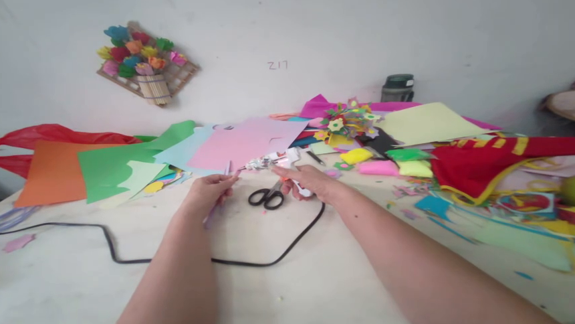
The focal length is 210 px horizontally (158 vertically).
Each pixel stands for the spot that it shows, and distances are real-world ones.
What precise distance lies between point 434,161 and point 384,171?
9.1cm

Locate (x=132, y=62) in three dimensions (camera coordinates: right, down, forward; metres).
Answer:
(-0.427, -0.363, 0.490)

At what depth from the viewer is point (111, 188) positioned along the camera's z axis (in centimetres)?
42.3

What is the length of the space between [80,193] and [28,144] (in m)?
0.202

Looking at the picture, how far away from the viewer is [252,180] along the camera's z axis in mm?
442

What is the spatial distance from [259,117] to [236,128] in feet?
0.357

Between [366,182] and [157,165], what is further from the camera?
[157,165]

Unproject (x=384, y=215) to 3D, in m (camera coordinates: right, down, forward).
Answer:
(0.111, 0.083, 0.280)

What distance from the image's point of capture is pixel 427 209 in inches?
14.52

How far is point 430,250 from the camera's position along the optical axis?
239 millimetres

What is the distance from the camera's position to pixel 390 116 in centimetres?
63.9

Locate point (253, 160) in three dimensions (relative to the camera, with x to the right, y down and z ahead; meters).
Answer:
(-0.065, -0.004, 0.377)

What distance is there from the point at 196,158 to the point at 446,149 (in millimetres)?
559

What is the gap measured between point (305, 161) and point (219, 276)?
1.117ft

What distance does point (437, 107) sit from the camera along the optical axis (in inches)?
25.28

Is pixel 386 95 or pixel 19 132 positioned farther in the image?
pixel 386 95

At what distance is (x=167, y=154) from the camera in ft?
1.717

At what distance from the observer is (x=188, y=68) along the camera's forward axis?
23.00 inches

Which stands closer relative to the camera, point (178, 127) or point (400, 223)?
point (400, 223)

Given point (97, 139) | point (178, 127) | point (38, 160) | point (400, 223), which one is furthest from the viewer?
point (178, 127)

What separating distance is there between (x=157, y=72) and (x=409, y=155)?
28.65 inches

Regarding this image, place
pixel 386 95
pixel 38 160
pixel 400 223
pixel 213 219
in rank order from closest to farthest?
pixel 400 223 < pixel 213 219 < pixel 38 160 < pixel 386 95

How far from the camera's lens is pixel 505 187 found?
1.292 ft
